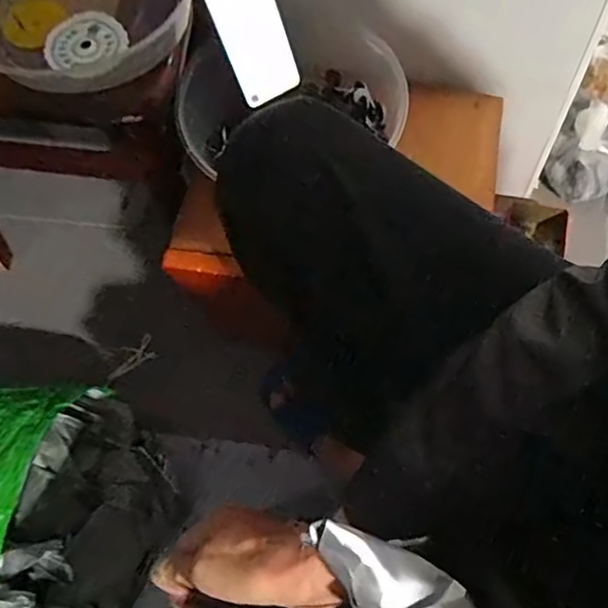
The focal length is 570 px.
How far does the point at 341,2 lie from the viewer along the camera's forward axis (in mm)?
645

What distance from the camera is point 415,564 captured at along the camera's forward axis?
28.3 centimetres

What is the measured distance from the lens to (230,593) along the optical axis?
0.36 m

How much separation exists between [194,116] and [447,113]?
0.29 m

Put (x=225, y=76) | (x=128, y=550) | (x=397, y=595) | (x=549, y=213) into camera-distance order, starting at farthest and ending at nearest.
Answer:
(x=549, y=213)
(x=128, y=550)
(x=225, y=76)
(x=397, y=595)

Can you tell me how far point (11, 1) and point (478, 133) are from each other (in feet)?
1.63

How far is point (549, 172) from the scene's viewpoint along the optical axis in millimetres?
897

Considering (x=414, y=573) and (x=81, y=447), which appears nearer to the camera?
(x=414, y=573)

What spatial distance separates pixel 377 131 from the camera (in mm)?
665

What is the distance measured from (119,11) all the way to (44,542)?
59.2 centimetres

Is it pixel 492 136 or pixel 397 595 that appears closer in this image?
pixel 397 595

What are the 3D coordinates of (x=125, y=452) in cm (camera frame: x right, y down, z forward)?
(-21.7, 18.7, 74.4)

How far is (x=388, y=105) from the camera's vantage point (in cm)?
64.8

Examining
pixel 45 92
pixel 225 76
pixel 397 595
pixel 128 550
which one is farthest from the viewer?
pixel 128 550

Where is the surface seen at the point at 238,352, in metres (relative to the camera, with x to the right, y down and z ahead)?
(-0.097, 0.079, 0.927)

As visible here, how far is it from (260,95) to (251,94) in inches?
0.45

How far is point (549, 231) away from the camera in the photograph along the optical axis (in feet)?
2.86

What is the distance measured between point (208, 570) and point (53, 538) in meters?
0.46

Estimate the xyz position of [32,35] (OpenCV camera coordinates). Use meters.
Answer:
(-0.242, -0.243, 0.591)

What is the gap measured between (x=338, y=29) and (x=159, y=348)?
518 mm

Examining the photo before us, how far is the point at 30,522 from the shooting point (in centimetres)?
71.5

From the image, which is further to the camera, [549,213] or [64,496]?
[549,213]

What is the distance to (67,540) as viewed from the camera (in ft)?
2.42
